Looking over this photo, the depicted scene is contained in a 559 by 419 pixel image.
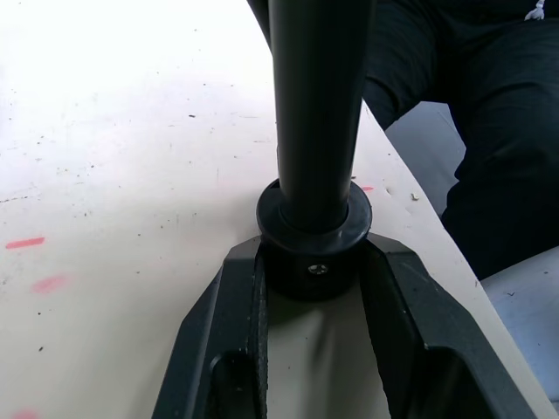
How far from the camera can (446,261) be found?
102 mm

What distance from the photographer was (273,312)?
0.310 feet

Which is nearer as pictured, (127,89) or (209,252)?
(209,252)

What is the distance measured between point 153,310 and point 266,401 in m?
0.04

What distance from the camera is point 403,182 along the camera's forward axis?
0.12 metres

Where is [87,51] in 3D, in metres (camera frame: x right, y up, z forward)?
(-0.094, 0.077, 0.169)

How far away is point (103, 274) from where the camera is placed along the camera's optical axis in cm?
9.6

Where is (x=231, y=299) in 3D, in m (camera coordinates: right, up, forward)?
(-0.009, -0.018, 0.066)

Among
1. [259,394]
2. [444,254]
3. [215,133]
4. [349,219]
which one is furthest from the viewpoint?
[215,133]

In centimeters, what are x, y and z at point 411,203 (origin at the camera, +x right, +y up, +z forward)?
(4.5, 0.1, 11.6)

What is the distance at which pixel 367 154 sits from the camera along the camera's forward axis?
13.1 cm

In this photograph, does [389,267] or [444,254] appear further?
[444,254]

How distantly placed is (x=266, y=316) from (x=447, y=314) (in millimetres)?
42

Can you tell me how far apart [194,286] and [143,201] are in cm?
3.6

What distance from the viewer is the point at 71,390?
0.08 metres

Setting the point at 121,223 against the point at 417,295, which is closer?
the point at 417,295

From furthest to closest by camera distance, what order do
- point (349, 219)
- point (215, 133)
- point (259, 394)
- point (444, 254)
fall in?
point (215, 133)
point (444, 254)
point (349, 219)
point (259, 394)

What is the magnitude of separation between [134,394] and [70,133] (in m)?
0.10

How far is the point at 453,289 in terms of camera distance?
9.6cm

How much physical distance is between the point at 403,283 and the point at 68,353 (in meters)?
0.08

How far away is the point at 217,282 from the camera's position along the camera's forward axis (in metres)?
0.07

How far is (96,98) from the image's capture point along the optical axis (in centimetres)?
14.6

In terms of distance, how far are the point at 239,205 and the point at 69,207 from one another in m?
0.06
